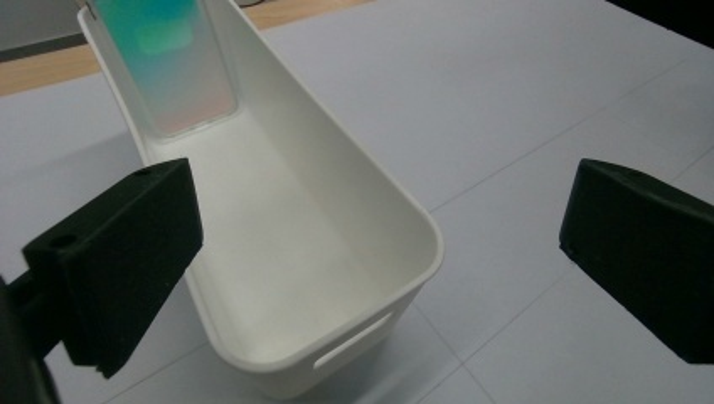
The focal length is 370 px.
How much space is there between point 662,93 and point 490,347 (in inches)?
14.92

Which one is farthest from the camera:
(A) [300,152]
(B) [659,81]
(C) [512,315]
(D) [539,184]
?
(B) [659,81]

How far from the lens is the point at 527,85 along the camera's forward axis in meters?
0.393

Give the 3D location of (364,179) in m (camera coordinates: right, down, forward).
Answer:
(0.004, -0.012, 0.193)

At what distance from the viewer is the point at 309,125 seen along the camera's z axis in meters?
0.224

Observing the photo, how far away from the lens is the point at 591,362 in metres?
0.220

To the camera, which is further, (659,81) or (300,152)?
(659,81)

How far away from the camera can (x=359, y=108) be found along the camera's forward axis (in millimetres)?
349

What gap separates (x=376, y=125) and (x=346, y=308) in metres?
0.176

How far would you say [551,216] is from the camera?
0.287m

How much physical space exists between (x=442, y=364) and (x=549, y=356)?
0.068 m

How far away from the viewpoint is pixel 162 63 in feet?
0.919

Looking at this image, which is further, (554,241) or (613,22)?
(613,22)

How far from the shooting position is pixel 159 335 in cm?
21.0

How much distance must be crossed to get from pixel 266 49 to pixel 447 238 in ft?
0.585

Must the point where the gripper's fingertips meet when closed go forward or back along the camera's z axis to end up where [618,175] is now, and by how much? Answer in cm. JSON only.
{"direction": "back", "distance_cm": 3.3}

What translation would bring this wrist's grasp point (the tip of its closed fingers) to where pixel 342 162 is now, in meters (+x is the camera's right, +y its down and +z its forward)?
(-0.013, -0.018, 0.099)

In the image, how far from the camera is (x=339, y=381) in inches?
8.02

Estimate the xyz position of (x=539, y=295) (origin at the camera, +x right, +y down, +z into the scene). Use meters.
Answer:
(0.123, 0.063, 0.244)

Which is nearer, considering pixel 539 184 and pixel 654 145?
pixel 539 184

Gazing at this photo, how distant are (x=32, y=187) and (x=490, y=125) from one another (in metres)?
0.378

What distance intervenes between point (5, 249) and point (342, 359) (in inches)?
9.03

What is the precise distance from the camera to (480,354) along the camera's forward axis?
219 millimetres

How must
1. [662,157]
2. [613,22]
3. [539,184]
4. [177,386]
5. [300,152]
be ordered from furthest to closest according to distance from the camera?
[613,22] → [662,157] → [539,184] → [300,152] → [177,386]

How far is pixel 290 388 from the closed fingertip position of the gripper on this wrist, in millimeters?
111

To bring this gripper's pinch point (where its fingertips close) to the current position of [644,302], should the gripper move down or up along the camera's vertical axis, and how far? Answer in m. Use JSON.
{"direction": "down", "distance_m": 0.024}

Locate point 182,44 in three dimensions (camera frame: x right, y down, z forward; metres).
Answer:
(-0.136, -0.123, 0.282)
